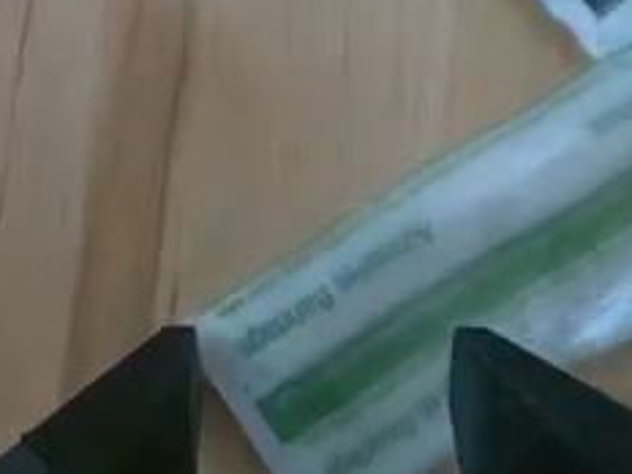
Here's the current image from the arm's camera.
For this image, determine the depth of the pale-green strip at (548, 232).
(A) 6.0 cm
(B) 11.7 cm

(B) 11.7 cm

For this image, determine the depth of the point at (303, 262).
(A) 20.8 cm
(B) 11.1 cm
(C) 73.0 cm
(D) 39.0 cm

(B) 11.1 cm

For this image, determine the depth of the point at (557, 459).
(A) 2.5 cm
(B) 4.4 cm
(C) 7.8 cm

(C) 7.8 cm

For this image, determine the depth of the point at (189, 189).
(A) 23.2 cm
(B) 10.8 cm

(B) 10.8 cm

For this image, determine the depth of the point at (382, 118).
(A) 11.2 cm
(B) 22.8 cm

(A) 11.2 cm

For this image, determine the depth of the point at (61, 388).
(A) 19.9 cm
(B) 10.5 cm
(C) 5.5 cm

(B) 10.5 cm

